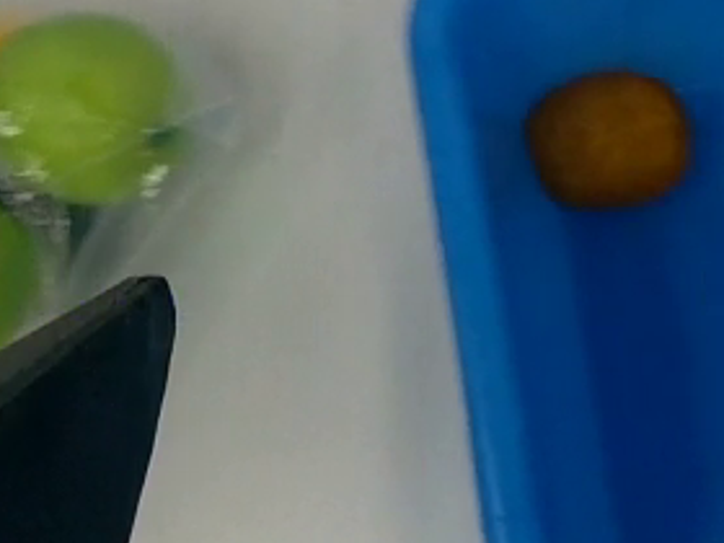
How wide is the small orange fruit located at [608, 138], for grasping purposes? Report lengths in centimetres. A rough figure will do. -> Looks like 7 cm.
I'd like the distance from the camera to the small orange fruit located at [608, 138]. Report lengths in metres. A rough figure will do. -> It's roughly 0.40 m from the lens.
